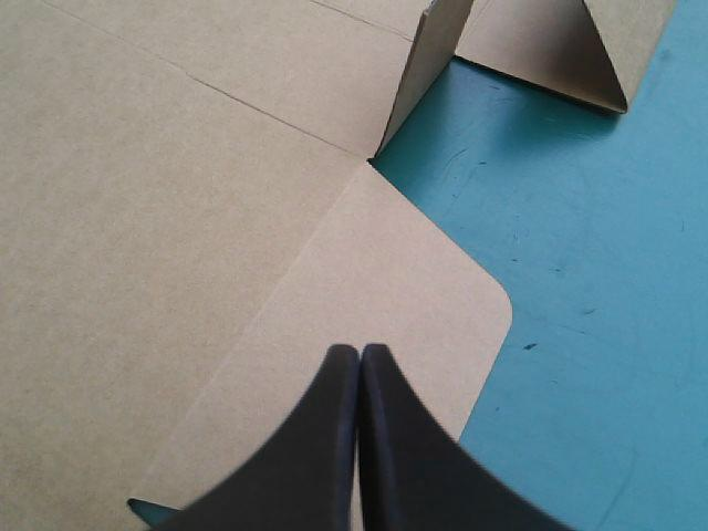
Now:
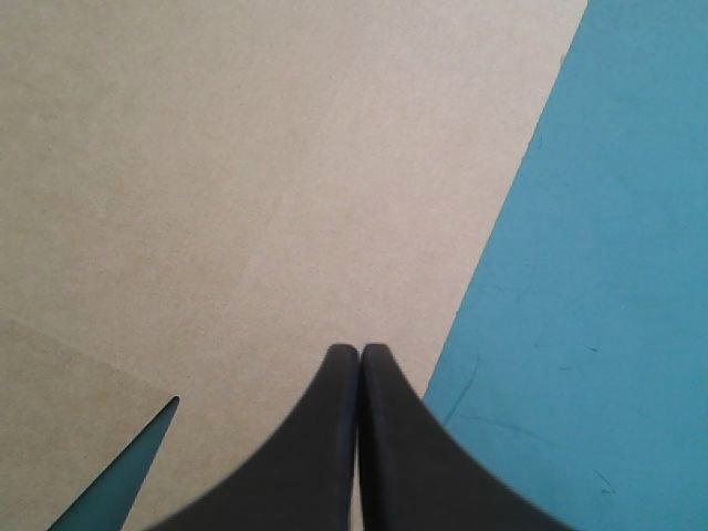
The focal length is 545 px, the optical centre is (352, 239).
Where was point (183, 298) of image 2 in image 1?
[300, 335]
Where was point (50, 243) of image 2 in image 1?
[178, 269]
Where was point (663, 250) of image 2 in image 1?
out of view
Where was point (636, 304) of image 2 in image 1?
out of view
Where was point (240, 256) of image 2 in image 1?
[363, 299]
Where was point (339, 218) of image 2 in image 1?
[467, 272]
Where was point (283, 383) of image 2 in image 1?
hidden
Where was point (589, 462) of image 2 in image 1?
out of view
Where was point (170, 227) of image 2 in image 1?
[296, 265]
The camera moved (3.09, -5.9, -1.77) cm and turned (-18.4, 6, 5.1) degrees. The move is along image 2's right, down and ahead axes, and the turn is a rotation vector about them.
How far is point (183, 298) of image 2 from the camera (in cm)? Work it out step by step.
Match in image 1: (300, 335)
Lens distortion: small
Corrected for the turn = (300, 335) rotated by (18.4, -6, -5.1) degrees = (243, 166)
Parallax in y = 166 - 298 = -132 px
Pixels from centre = 166 - 239 = -73 px
Depth = (focal length × move down - pixels from centre × move ahead) / parallax = (545 × (-5.9) - (-73) × (-1.77)) / (-132) = (-3215.5 - 129.21) / (-132) = -3344.71 / (-132) = 25.3 cm
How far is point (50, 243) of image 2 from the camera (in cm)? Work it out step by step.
Match in image 1: (178, 269)
Lens distortion: small
Corrected for the turn = (178, 269) rotated by (18.4, -6, -5.1) degrees = (101, 108)
Parallax in y = 108 - 243 = -135 px
Pixels from centre = 108 - 239 = -131 px
Depth = (focal length × move down - pixels from centre × move ahead) / parallax = (545 × (-5.9) - (-131) × (-1.77)) / (-135) = (-3215.5 - 231.87) / (-135) = -3447.37 / (-135) = 25.5 cm
